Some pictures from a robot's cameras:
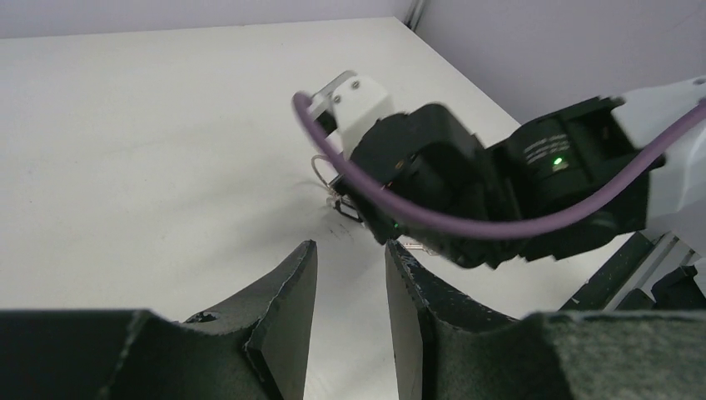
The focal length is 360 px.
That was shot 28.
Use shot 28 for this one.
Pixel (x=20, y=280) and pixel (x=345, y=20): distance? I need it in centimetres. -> About 73.2 cm.
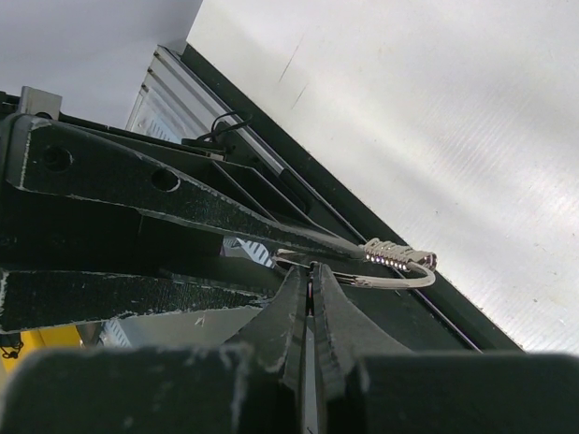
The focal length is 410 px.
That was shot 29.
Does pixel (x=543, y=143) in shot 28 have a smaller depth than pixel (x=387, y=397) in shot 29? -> Nope.
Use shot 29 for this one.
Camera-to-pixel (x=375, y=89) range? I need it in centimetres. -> About 43.0 cm.
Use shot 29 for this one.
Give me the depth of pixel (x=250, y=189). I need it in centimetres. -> About 19.6 cm.
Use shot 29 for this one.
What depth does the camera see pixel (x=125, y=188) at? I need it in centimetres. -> About 13.8 cm.
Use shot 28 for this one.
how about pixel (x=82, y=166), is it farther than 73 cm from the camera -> Nope.
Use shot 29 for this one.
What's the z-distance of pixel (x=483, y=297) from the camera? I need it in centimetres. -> About 36.4 cm.
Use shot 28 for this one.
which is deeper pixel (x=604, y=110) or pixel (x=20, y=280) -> Pixel (x=20, y=280).
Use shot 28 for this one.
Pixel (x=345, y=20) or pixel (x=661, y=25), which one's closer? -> Pixel (x=661, y=25).
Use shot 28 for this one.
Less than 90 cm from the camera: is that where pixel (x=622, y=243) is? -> Yep.
